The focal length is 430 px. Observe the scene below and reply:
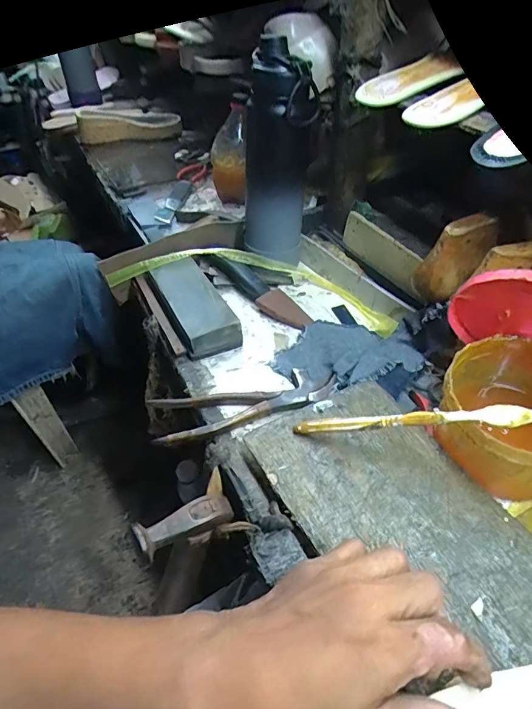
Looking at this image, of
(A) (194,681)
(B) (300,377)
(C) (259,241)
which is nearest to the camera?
(A) (194,681)

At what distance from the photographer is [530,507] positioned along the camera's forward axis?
14.17 inches

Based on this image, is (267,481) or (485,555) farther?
(267,481)

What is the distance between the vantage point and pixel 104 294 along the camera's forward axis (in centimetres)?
104.8

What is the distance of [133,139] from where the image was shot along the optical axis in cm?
101.7

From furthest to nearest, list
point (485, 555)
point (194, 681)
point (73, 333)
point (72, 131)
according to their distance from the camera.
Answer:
point (72, 131) → point (73, 333) → point (485, 555) → point (194, 681)

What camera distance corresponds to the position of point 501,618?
11.33 inches

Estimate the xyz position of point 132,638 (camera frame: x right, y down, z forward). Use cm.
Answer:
(-7.7, 16.3, 24.8)

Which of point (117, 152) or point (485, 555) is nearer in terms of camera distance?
point (485, 555)

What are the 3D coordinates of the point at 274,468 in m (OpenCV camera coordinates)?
(0.007, 0.097, 0.369)

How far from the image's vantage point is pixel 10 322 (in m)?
0.953

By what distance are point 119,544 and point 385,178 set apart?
3.343 feet

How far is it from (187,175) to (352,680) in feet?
2.972

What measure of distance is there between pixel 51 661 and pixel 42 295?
86.7cm

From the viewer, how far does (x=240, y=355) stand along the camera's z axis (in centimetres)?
50.2

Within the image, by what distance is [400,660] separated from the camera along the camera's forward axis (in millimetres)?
209

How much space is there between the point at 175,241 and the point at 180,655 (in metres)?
0.502

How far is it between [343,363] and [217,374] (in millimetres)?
139

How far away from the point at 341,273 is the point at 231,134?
36.9 cm

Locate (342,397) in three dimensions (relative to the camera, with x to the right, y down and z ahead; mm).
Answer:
(75, 43, 425)

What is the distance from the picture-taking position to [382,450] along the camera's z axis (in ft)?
1.249

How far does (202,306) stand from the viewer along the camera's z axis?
513 millimetres

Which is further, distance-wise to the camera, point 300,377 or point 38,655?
point 300,377
